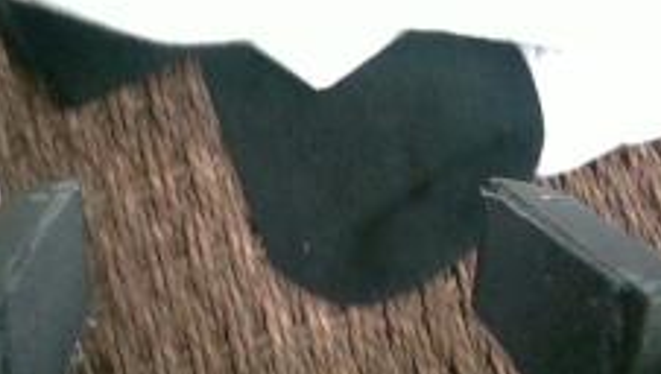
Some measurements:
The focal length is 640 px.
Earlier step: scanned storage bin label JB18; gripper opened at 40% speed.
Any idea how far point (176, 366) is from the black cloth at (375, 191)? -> 3.0 inches
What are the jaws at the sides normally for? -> Gripping objects
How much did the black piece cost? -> Can't tell from the photo
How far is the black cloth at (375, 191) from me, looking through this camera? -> 7.2 inches
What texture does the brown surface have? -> Rough, woven-looking ridges
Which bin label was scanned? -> The scanned bin label was JB18.
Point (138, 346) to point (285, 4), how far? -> 4.1 inches
